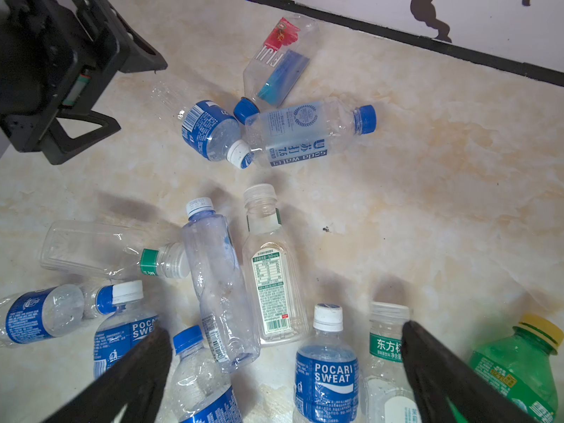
Suppose the gripper picks items starting from the bottom of the frame and working up. Which of the blue-labelled bottle located at column 300, row 133 or the white-capped bottle located at column 270, row 263 does it pick first?
(1) the white-capped bottle
(2) the blue-labelled bottle
(1) the white-capped bottle
If a scanner read this picture from top to bottom, which of the white-capped bottle located at column 270, row 263 or the blue-labelled bottle located at column 300, row 133 would get scanned first?
(1) the blue-labelled bottle
(2) the white-capped bottle
(1) the blue-labelled bottle
